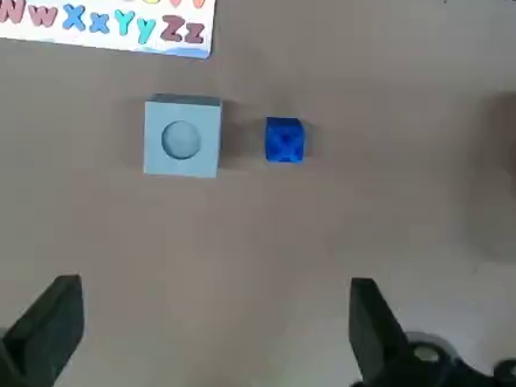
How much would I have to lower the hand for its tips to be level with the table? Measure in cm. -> 47.5 cm
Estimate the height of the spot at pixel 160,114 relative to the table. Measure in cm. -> 7.8 cm
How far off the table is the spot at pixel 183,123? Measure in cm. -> 7.2 cm
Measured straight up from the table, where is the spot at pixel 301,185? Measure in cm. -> 0.0 cm
